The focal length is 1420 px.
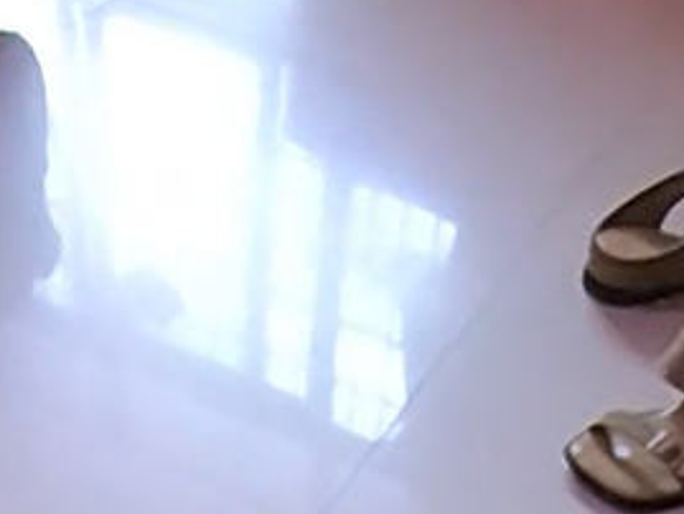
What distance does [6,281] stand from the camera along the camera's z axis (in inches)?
55.27

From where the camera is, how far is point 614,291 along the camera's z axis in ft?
4.187

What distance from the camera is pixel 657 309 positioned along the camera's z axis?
4.202ft

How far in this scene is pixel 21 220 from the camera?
1.419m

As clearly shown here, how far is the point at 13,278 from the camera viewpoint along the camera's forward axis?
4.626ft

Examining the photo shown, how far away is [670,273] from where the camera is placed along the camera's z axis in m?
1.257

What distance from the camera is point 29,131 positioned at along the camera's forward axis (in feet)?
4.797

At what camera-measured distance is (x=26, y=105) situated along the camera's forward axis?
1467 millimetres

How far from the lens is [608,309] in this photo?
129.1 centimetres
